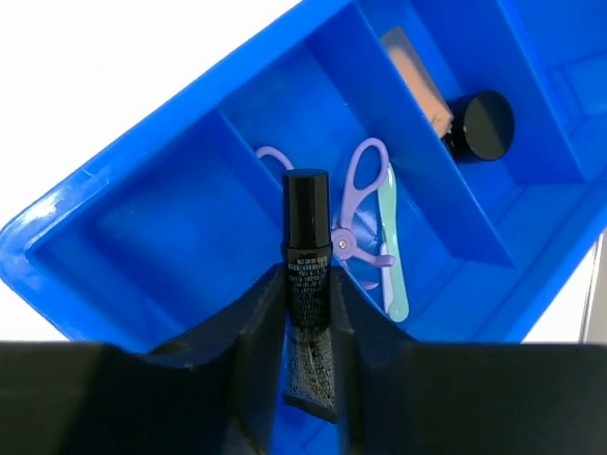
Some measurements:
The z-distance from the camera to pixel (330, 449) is 232 millimetres.
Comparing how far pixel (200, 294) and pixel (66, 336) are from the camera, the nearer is pixel (66, 336).
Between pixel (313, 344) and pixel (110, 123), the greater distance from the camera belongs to pixel (110, 123).
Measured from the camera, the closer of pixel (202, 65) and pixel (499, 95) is pixel (202, 65).
